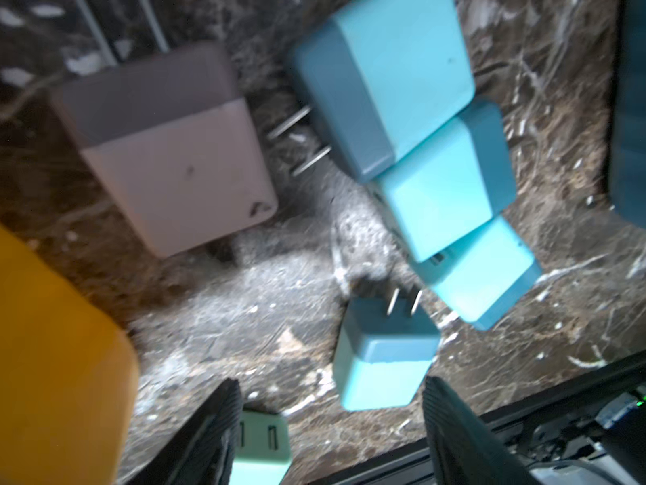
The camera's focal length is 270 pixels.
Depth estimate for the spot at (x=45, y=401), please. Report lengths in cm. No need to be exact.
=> 7 centimeters.
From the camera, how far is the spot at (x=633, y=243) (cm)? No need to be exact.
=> Looks like 17 centimeters.
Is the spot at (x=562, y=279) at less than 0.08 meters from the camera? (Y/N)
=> N
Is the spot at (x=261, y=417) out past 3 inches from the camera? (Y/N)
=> Y
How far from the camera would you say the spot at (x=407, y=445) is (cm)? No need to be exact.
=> 21 centimeters from the camera.
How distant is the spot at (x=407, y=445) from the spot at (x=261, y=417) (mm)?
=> Approximately 128 millimeters.
